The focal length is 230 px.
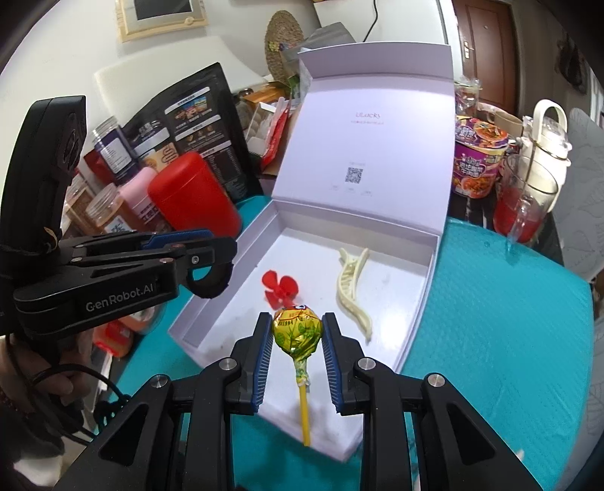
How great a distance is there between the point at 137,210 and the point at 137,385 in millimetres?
274

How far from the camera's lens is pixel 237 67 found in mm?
412

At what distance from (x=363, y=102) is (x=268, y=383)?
36.2cm

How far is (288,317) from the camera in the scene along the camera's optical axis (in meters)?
0.11

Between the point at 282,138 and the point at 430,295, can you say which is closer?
the point at 430,295

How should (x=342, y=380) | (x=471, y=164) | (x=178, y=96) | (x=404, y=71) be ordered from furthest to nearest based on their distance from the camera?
1. (x=178, y=96)
2. (x=471, y=164)
3. (x=404, y=71)
4. (x=342, y=380)

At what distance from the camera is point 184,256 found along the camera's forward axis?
119mm

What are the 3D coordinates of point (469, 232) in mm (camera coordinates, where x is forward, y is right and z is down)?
(245, 228, -34)

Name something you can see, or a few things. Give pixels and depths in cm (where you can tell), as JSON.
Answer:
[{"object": "open white gift box", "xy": [423, 287]}, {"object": "red canister", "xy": [193, 193], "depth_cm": 29.2}, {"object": "cream hair clip", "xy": [353, 291], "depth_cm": 24.5}, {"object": "yellow-wrapped lollipop", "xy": [296, 327], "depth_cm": 10.3}]

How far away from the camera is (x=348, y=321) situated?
23.7 centimetres

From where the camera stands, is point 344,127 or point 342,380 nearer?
point 342,380

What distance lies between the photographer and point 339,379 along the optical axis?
0.224 ft

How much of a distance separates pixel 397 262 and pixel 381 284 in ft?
0.12

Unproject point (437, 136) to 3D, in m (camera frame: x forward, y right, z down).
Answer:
(0.203, 0.159, -0.138)

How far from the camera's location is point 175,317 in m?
0.31

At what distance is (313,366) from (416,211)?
19.1 centimetres

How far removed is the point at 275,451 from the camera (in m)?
0.17

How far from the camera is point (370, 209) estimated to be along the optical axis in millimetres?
242
